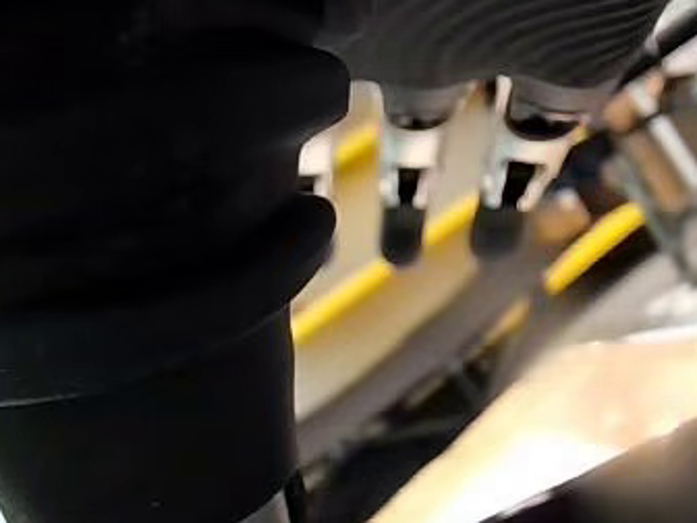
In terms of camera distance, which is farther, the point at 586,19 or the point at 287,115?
the point at 586,19

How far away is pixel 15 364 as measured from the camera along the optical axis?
0.180ft

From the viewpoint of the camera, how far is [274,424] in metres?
0.076

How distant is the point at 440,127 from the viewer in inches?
6.35

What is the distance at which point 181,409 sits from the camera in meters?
0.066

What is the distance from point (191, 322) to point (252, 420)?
1.9 centimetres

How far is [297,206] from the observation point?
7.1cm

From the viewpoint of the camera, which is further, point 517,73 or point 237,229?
point 517,73

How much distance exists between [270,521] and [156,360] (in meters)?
0.033

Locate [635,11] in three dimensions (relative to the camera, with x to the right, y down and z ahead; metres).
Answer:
(0.040, -0.035, 0.095)

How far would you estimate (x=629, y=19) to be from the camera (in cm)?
9.7

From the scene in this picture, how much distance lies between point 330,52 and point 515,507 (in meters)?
0.141

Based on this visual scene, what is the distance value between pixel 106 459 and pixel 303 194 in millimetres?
37

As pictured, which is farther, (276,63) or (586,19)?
(586,19)

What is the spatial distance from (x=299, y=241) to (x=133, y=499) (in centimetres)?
3.5

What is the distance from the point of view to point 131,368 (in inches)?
2.31

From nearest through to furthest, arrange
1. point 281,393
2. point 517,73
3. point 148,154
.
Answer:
point 148,154 → point 281,393 → point 517,73

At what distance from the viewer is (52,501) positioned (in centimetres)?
6.7

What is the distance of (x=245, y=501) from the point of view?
2.97 inches

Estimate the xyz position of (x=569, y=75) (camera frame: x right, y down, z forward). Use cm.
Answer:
(3.6, -3.0, 10.8)

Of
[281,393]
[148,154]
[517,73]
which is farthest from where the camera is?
[517,73]

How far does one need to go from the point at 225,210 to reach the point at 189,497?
3.4 centimetres

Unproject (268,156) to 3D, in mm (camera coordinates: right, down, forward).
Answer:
(-8, -10, 63)
